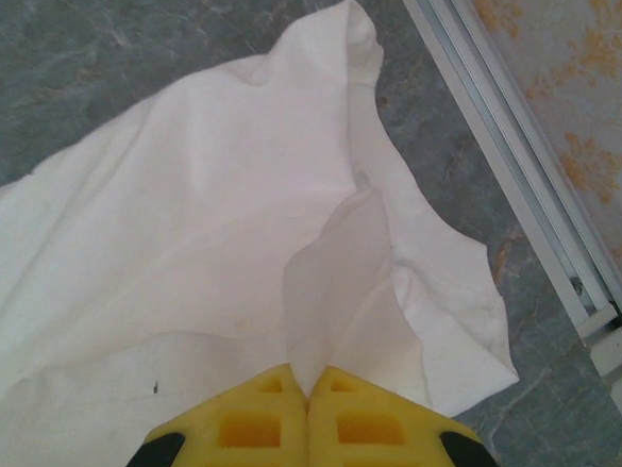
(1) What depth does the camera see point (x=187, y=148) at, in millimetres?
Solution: 215 millimetres
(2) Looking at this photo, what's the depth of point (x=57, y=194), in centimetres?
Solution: 21.3 centimetres
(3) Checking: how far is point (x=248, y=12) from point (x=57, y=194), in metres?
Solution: 0.150 metres
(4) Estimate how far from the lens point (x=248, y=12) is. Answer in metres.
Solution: 0.247 metres
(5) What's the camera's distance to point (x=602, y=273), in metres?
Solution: 0.286 metres
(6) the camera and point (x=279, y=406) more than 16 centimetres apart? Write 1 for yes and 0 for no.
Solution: 0
